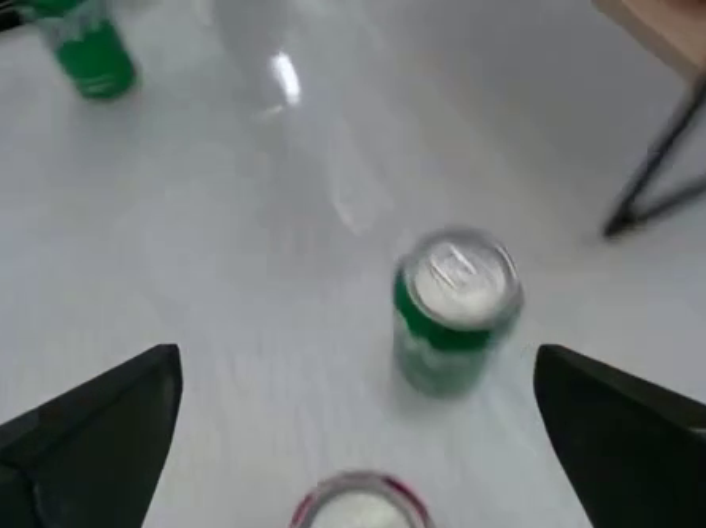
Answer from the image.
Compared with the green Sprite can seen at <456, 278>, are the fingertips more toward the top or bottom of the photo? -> bottom
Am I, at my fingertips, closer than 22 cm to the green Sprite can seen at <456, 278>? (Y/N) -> Y
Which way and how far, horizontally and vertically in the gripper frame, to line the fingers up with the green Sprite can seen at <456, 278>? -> right: 5.8 cm and down: 2.9 cm
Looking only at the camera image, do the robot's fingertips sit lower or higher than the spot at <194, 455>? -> higher
